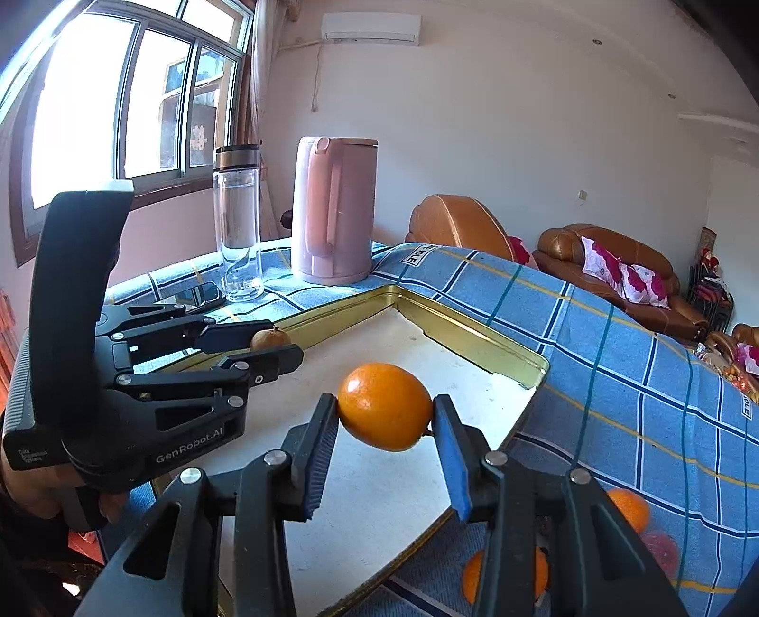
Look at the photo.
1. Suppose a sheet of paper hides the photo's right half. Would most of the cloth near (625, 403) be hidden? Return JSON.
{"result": "yes"}
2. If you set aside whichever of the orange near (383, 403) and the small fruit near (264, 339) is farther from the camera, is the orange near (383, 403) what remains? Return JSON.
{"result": "yes"}
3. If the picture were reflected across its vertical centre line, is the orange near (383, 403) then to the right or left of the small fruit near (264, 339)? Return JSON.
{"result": "left"}
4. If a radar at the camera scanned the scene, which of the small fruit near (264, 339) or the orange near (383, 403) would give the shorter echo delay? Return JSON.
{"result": "the orange"}
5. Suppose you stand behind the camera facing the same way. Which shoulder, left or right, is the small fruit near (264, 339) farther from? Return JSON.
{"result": "right"}
